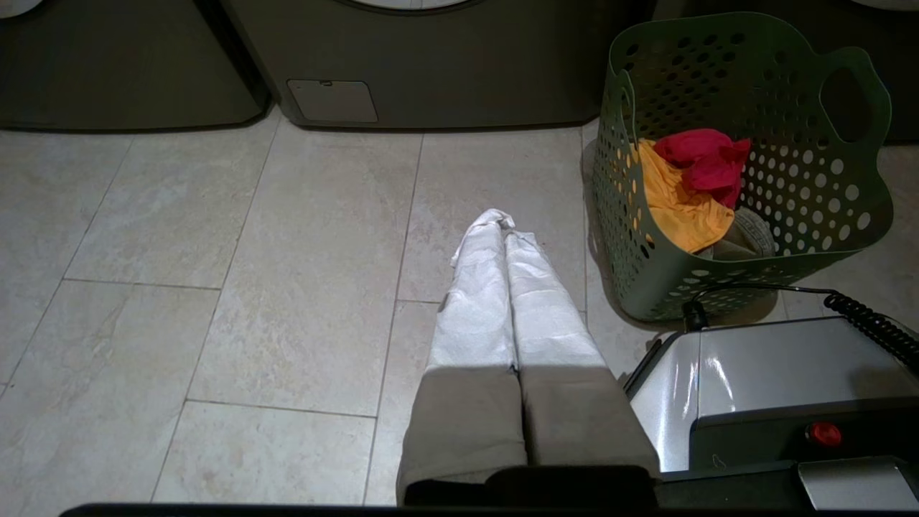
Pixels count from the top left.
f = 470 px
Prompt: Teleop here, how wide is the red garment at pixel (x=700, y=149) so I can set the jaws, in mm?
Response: approx. 131 millimeters

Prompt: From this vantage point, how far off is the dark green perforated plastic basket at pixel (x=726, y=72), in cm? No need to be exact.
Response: approx. 72 centimeters

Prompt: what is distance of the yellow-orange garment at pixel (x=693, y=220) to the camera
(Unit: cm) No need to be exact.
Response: approx. 72 centimeters

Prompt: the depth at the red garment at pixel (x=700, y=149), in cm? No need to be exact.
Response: approx. 71 centimeters

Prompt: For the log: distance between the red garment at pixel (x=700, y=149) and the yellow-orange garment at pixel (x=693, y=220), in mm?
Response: approx. 108 millimeters

